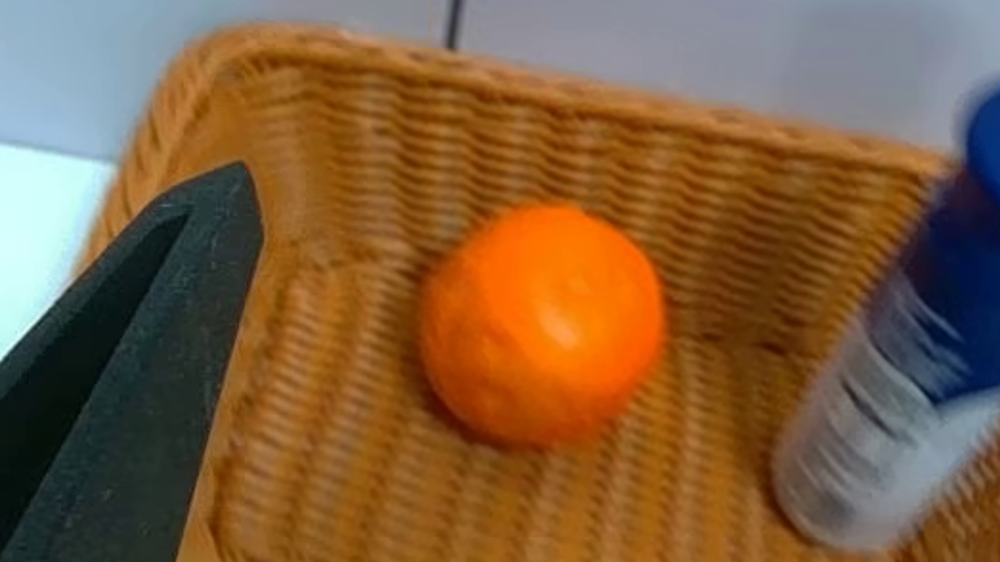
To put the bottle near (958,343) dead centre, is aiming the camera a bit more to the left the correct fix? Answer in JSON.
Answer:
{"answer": "no"}
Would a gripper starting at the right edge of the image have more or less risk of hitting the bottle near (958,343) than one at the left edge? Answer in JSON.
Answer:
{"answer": "more"}
